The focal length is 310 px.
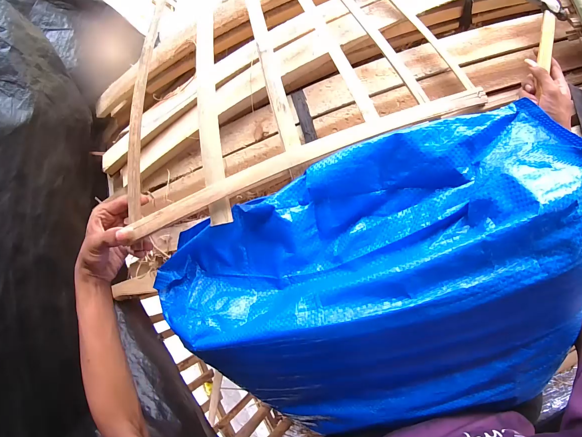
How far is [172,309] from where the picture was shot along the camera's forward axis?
377 mm

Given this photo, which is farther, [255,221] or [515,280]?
[255,221]

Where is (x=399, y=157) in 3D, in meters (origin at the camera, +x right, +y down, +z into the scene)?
(0.104, -0.058, 0.277)

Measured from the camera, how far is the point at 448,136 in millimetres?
246

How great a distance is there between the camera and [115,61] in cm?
62.7

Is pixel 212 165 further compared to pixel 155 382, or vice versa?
pixel 155 382

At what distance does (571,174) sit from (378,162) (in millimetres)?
184

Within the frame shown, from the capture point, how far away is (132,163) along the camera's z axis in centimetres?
34.8

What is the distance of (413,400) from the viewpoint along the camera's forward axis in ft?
0.957

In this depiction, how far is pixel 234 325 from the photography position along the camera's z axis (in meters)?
0.344

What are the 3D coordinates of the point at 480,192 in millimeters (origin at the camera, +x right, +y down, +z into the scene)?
(152, -20, 214)

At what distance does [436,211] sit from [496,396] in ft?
0.789

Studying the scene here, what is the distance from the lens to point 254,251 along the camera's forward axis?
0.368m

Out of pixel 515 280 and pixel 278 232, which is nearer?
pixel 515 280

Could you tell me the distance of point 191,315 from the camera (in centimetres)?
36.4

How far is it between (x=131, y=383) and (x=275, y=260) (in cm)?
26.4

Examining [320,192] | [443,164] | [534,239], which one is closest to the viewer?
[534,239]

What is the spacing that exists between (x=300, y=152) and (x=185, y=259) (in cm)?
20.8

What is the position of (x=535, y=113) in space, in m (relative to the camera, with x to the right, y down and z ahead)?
(0.219, -0.096, 0.202)

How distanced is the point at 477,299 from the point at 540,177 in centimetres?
10.9

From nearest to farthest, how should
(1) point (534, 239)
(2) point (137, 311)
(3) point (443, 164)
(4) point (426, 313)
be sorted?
(1) point (534, 239) < (4) point (426, 313) < (3) point (443, 164) < (2) point (137, 311)

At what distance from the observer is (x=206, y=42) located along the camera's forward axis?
0.359 meters

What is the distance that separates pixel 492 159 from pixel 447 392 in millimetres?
256
